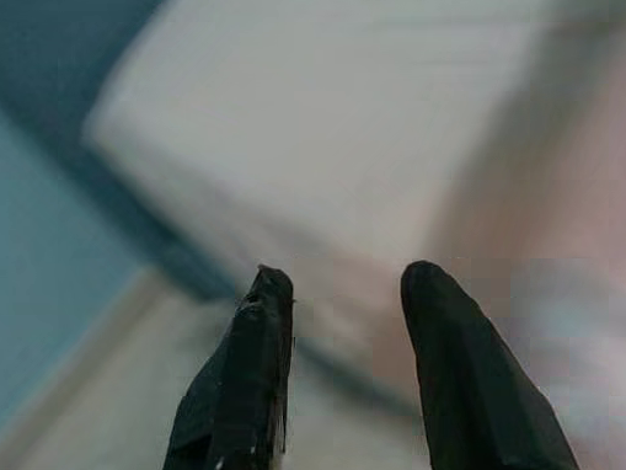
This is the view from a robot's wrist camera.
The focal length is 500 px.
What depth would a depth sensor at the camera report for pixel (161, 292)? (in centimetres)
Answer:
It's roughly 76.9 centimetres from the lens.
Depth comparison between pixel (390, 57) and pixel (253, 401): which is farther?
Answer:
My answer is pixel (390, 57).
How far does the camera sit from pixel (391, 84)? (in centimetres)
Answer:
Around 30.7 centimetres.
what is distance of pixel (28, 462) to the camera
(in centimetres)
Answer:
Approximately 77.7 centimetres.
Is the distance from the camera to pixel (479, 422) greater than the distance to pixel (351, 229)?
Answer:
Nope.
